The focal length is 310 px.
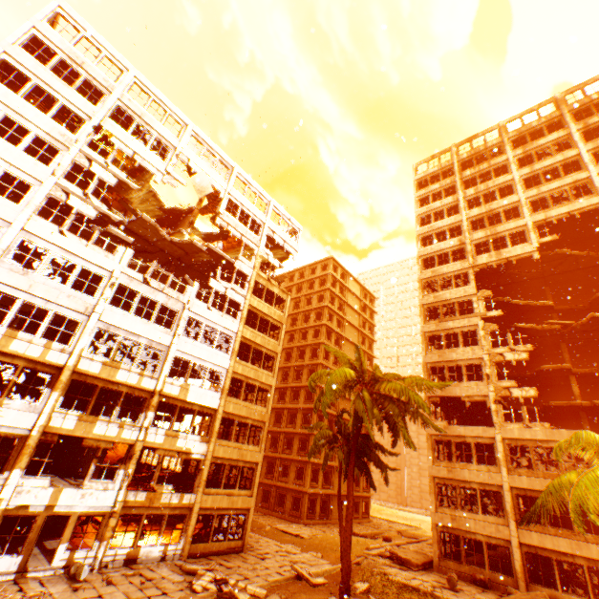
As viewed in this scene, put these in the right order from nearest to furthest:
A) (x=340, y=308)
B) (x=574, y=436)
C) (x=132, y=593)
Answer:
(x=574, y=436) < (x=132, y=593) < (x=340, y=308)

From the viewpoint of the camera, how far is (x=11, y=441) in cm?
1710

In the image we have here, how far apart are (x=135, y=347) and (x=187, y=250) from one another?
878cm

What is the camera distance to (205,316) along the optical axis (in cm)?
2323

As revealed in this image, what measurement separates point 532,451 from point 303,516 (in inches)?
976

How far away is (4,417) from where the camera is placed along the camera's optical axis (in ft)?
45.8

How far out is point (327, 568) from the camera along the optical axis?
20.3 metres

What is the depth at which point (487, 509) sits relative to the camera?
104ft

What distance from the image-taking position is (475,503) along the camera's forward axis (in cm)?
2876

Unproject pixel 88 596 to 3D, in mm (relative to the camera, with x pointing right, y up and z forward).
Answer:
(-8673, -12205, 12572)

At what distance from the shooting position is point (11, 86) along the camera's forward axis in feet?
62.5

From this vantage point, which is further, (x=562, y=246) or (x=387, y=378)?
(x=562, y=246)

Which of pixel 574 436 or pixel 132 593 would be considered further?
pixel 132 593

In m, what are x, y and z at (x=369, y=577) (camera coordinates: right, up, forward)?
(4.20, -16.77, 18.39)

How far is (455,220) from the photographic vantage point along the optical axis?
1278 inches

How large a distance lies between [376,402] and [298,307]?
129 ft

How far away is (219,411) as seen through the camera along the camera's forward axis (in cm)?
2231

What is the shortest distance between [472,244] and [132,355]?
32406mm

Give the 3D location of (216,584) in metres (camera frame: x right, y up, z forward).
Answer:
(-3.52, -12.06, 12.94)

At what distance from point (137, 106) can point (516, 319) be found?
38785mm

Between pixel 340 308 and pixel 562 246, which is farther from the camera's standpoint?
pixel 340 308

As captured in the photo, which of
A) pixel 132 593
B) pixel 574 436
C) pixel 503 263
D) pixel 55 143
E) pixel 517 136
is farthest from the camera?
pixel 517 136

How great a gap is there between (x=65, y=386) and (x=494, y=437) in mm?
27512
